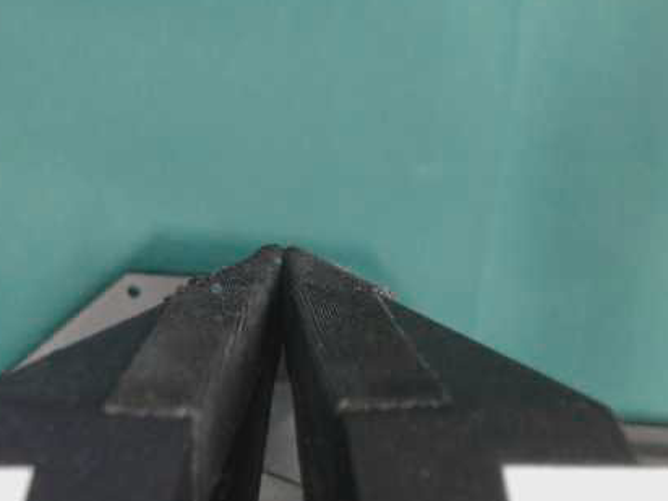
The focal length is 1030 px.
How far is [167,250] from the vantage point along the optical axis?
39.9cm

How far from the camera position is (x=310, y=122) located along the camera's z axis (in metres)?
0.387

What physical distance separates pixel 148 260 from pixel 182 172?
38 mm

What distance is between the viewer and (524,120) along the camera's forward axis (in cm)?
39.3

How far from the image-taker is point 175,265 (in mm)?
401

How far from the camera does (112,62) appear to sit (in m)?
0.375

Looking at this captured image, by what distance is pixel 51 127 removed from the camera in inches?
14.98

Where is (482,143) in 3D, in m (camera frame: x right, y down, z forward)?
(0.056, -0.041, 0.395)

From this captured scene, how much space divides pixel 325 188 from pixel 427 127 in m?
0.045

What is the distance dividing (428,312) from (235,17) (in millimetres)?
137

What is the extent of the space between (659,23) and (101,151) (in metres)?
0.212

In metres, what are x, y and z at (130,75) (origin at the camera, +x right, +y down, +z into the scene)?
(-0.075, -0.065, 0.377)

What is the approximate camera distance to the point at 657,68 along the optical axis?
39.1 centimetres

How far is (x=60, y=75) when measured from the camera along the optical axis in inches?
14.76

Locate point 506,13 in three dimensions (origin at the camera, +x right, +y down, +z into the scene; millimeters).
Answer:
(63, -87, 380)

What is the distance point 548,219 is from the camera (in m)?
0.406

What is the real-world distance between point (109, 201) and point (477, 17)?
0.505 feet
